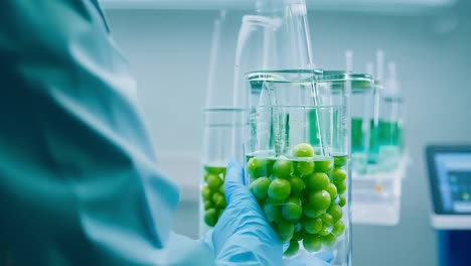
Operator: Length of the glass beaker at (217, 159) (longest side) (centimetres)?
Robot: 16.2cm
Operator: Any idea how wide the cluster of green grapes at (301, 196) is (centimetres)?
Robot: 9.1cm
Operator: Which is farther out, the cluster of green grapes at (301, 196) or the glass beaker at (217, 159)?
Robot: The glass beaker
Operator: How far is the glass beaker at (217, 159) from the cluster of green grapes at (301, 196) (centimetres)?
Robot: 27.9cm
